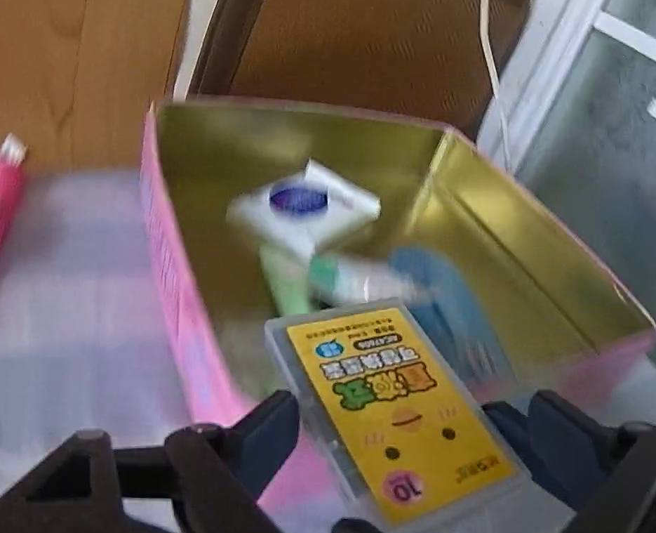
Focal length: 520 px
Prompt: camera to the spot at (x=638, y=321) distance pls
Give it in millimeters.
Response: around 330 mm

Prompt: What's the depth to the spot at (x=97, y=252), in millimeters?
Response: around 339 mm

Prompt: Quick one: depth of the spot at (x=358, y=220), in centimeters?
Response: around 43.7 cm

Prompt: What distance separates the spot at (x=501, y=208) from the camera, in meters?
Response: around 0.470 m

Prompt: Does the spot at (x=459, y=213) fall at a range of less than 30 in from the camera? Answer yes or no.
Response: yes

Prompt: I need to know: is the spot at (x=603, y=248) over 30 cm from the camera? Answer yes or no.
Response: yes

